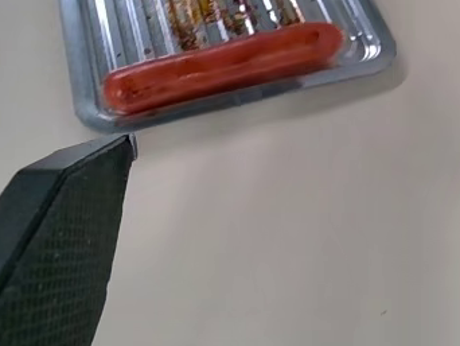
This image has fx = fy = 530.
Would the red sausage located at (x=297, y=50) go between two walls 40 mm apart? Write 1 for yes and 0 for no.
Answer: 1
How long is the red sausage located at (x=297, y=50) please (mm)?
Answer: Approximately 103 mm
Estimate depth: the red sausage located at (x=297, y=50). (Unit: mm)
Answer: Approximately 229 mm
